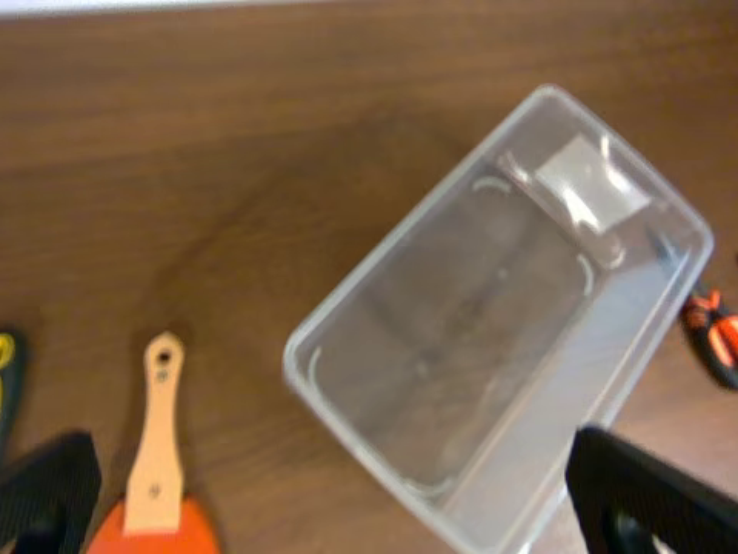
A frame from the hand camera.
1. Quick one: lateral offset from the jaws to the container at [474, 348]? I need it in centimetres. Use a full sentence.
The horizontal offset in the image from the tool tip to the container is 12cm right.
2. What advance is still needed to bring the fingertips level with the container? I need it in centimetres. Use a full sentence.
The gripper's remaining advance to be level with the container is 29cm.
